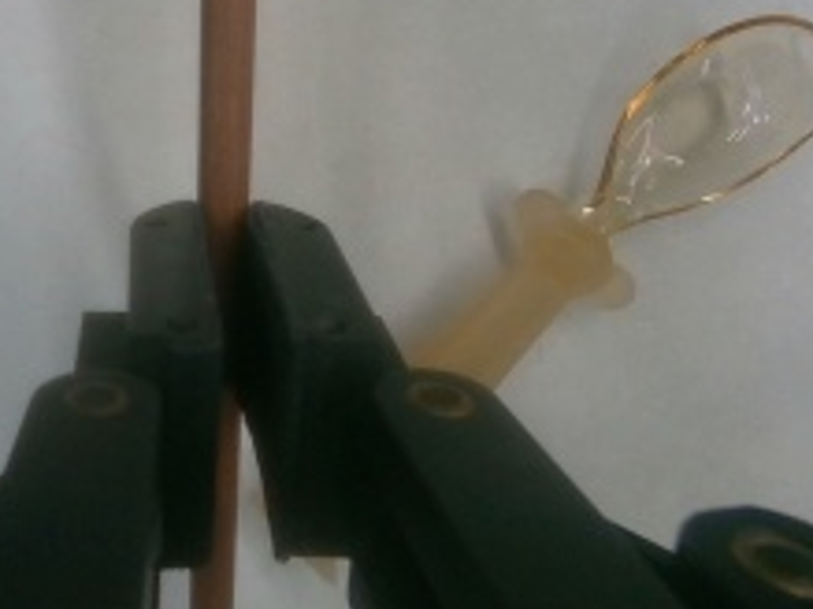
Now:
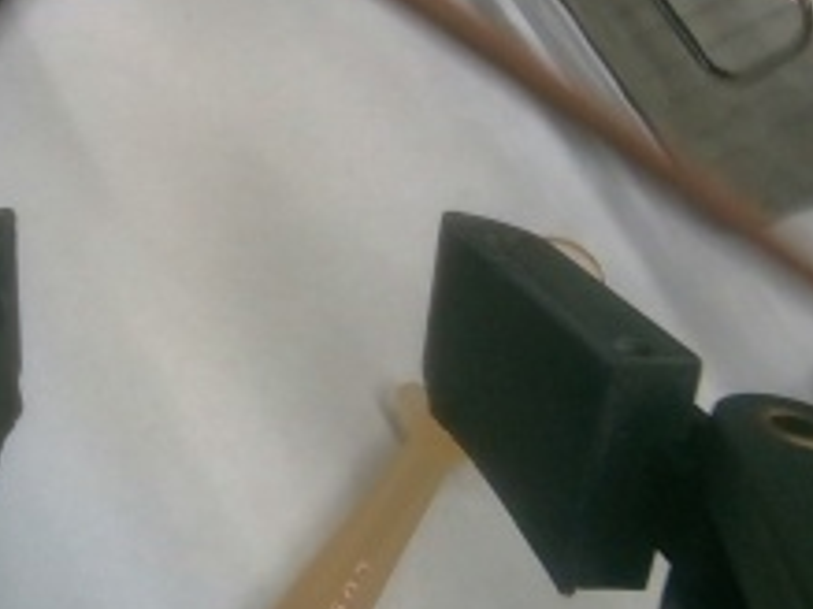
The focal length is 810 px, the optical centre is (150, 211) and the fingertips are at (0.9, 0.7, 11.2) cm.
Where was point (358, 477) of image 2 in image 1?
[444, 294]
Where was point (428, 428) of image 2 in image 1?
[553, 245]
